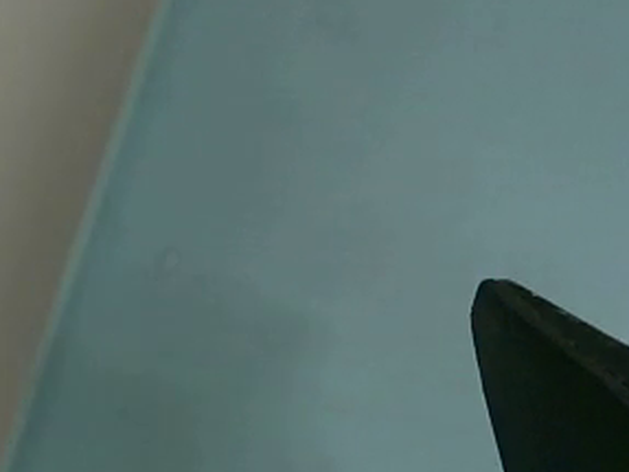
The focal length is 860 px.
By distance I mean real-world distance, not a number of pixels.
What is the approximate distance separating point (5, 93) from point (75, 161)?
0.042 meters

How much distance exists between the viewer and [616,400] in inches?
3.77

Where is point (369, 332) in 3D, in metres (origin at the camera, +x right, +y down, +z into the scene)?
(0.013, 0.024, 0.213)

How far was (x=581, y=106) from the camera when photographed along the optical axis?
8.93 inches

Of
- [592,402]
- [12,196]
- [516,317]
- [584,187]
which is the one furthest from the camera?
[12,196]

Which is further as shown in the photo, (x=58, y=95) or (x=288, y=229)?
(x=58, y=95)

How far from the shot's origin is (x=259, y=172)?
210 millimetres

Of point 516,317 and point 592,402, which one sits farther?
point 516,317

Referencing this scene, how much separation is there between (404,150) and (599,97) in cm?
5.5

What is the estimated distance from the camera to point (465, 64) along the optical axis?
0.222 meters

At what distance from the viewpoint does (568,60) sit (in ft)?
0.745

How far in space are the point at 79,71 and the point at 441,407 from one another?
0.760 ft

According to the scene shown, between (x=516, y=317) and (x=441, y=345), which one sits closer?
(x=516, y=317)

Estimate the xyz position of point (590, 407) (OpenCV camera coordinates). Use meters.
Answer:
(0.033, 0.020, 0.104)

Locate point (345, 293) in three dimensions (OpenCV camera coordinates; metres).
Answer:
(0.007, 0.014, 0.212)

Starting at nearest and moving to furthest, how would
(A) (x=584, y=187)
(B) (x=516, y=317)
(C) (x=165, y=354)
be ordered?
(B) (x=516, y=317), (C) (x=165, y=354), (A) (x=584, y=187)

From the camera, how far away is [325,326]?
211 mm

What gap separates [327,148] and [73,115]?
18.8 centimetres

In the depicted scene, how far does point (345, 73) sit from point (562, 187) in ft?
0.208

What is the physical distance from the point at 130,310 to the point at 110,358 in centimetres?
1.2

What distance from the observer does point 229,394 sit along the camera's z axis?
0.675ft

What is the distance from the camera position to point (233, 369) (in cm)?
20.6

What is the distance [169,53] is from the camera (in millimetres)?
207
